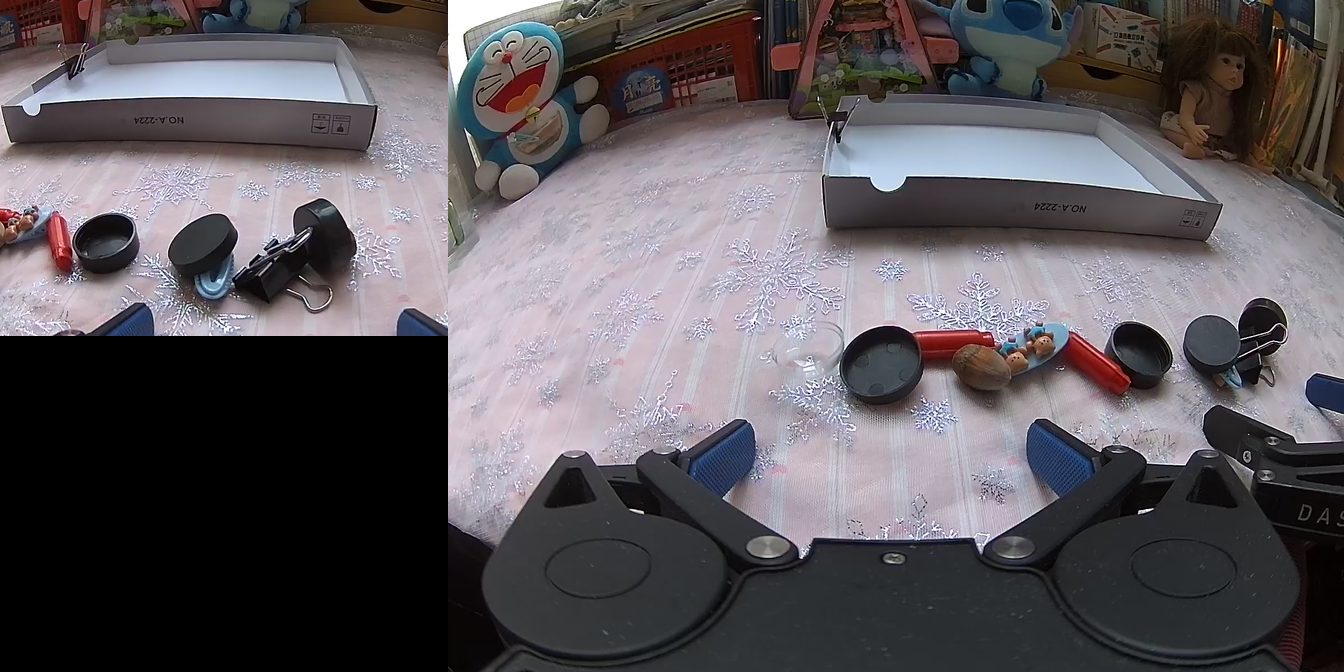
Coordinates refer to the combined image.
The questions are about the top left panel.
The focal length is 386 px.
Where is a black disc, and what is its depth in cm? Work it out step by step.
Location: (203, 245)
Opposite edges: (174, 267), (233, 225)
Size in the image = √((233 - 174)² + (267 - 225)²) = 72 px
Actual size ≈ 3.2 cm
Depth = focal length · actual size / size in the image = 386 · 3.2 / 72 = 17.2 cm
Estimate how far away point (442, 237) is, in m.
0.202
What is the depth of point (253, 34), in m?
0.429
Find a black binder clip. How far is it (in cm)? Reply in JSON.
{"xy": [75, 65], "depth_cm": 35.8}
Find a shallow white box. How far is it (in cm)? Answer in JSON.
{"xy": [190, 130], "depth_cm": 26.4}
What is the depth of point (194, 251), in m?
0.165
